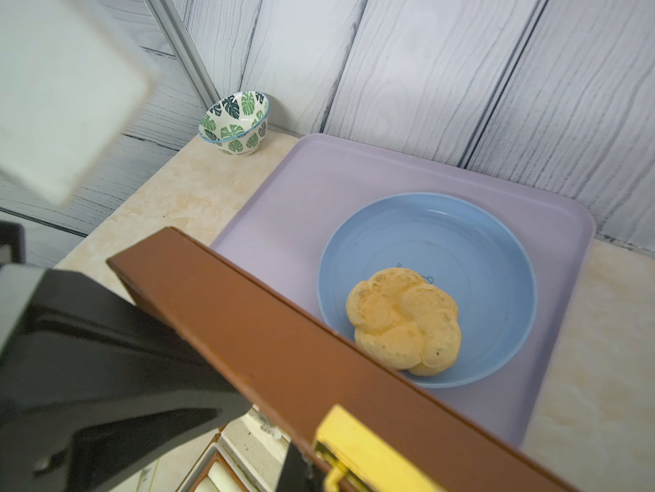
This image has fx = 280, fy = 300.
Measure the straight-line distance from the surface at (511,280) to the surface at (321,163).
=> 0.278 m
If I'm looking through this camera, how far away is the surface at (288,19)?
=> 0.366 m
camera to the surface at (458,75) distance pls
=> 0.305 m
